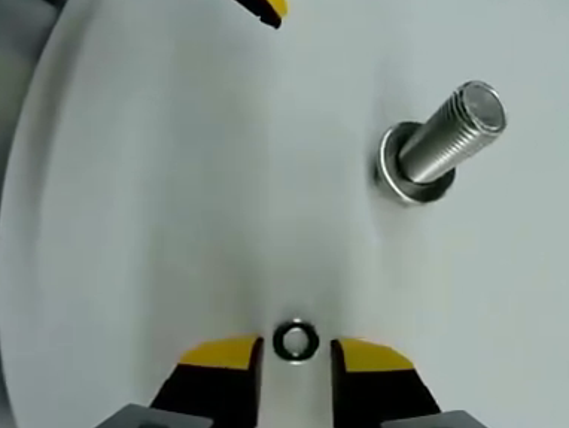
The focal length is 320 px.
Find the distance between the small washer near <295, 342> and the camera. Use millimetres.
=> 127mm
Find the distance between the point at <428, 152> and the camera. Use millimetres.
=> 104mm
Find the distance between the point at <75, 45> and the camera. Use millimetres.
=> 153mm
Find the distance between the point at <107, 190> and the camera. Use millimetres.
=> 137mm
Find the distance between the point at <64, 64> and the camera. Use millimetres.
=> 151mm
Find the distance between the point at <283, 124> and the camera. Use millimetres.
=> 144mm
